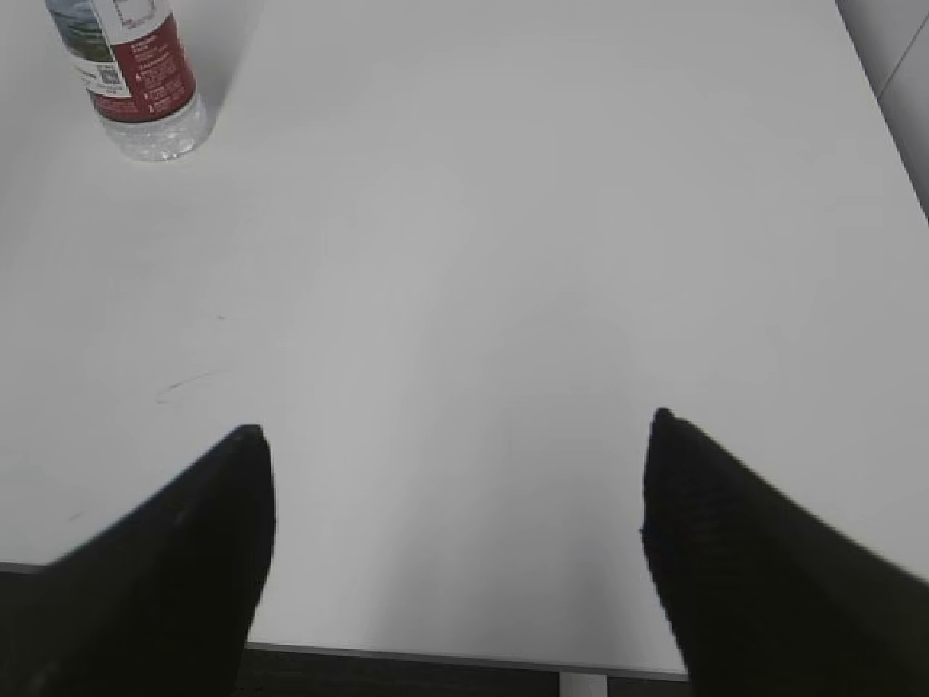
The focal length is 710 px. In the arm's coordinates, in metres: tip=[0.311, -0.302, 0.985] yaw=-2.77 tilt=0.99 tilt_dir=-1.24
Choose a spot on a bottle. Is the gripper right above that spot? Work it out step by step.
Bottle: at (138, 73)
Spot straight below the gripper: (422, 660)
Error right in the picture ~ -0.169 m
Error up in the picture ~ 0.302 m
Picture right, in the arm's axes = (cos(yaw), sin(yaw)) = (cos(-2.77), sin(-2.77)) = (-0.932, -0.363)
Picture up, in the arm's axes = (-sin(yaw), cos(yaw)) = (0.363, -0.932)
Move = error right * picture right + error up * picture up = -0.169 * (-0.932, -0.363) + 0.302 * (0.363, -0.932) = (0.267, -0.220) m
Goal = tip + move = (0.311, -0.302) + (0.267, -0.220) = (0.578, -0.522) m
Distance to move = sqrt(0.267**2 + (-0.220)**2) = 0.346 m
Lined up (within 0.02 m)? 0.346 >= 0.02, so no
